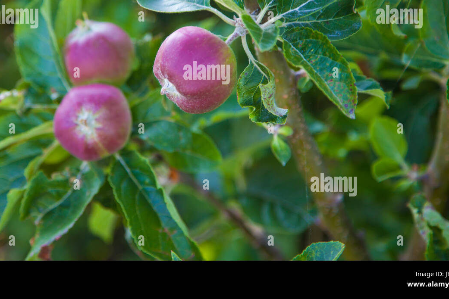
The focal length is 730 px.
The picture puts the pink apple seen at column 195, row 70 at a depth of 38.5 cm.
Side to side, the width of the pink apple seen at column 195, row 70 is about 4.7 cm.
